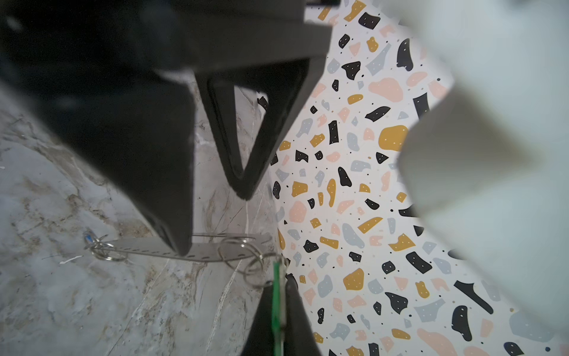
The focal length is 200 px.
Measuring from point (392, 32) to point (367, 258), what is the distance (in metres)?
0.47

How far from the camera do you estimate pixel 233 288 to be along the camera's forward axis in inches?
16.22

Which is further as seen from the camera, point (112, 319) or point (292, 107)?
point (112, 319)

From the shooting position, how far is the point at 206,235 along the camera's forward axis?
1.253ft

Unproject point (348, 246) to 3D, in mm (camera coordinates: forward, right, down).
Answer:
(494, 170, 162)

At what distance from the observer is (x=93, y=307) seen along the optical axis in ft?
0.79

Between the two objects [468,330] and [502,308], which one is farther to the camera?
[468,330]

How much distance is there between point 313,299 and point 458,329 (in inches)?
11.98

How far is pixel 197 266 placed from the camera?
357 millimetres

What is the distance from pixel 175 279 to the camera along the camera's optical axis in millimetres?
324

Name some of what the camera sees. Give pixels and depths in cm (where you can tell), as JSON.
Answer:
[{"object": "plate", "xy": [138, 245]}, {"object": "blue key", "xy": [88, 237], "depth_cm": 24.9}]

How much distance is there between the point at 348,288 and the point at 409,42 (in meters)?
0.54

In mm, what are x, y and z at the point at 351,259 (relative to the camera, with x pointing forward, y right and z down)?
(489, 177, 190)

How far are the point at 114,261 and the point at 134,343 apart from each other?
0.11m

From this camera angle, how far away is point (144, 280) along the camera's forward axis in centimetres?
28.9

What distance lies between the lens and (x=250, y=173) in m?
0.11

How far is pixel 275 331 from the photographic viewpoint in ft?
0.22
